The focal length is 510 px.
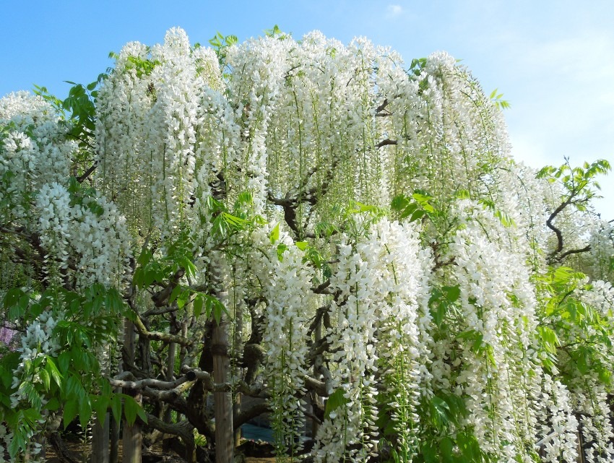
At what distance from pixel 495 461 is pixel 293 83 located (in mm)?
3393

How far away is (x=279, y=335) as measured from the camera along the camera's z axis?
3.34m

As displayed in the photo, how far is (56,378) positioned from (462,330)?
2.65 meters

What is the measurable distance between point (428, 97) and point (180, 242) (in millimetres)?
2411

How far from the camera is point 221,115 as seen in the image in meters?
4.05

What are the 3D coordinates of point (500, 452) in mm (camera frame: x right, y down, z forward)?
(1228, 1399, 3254)

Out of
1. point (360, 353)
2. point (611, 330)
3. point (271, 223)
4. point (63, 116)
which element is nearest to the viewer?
point (360, 353)

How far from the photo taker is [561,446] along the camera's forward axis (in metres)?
3.89

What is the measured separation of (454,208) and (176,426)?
13.4ft

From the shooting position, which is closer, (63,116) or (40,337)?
(40,337)

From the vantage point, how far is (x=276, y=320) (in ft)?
11.0

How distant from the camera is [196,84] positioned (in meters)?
4.10

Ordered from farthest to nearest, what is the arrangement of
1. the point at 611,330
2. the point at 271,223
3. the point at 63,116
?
1. the point at 63,116
2. the point at 611,330
3. the point at 271,223

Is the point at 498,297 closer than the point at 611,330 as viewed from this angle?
Yes

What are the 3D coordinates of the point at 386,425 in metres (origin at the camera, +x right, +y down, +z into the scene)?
(0.53, 1.30, 3.44)

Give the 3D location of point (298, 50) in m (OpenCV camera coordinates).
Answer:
(-0.08, -1.68, 4.78)

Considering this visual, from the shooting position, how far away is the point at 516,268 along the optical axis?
3.59 m

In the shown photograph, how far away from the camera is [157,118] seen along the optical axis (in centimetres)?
400

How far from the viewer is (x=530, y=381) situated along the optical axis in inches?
144

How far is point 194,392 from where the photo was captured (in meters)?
5.55

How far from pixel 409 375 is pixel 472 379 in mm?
609

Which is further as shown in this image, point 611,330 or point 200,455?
point 200,455

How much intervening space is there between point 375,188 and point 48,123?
334 centimetres
